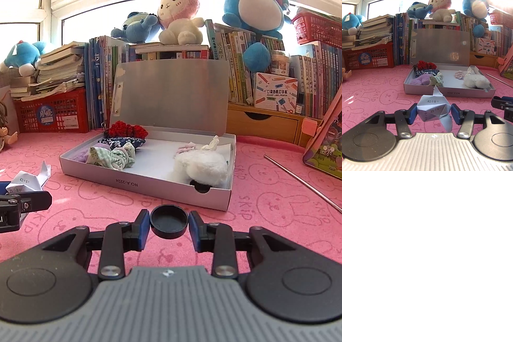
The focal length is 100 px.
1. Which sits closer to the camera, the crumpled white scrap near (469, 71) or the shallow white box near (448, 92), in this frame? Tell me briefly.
I'd say the shallow white box.
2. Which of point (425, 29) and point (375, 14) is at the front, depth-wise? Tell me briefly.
Going with point (425, 29).
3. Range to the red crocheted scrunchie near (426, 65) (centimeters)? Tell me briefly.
Roughly 42.2 cm from the viewpoint.
